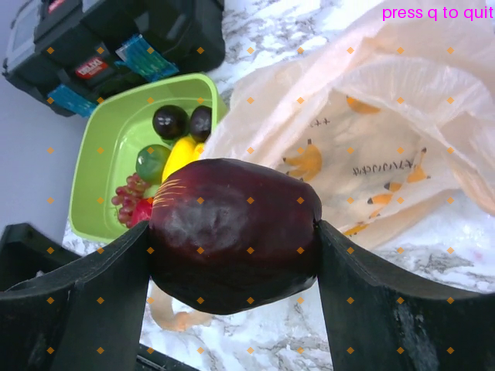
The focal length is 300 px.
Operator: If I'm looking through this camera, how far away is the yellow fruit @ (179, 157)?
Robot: Roughly 19.6 inches
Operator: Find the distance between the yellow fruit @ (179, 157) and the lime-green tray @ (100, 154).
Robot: Roughly 10.0 inches
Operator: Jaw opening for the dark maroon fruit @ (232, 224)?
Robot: Roughly 2.8 inches
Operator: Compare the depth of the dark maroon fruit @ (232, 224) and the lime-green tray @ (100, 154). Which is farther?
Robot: The lime-green tray
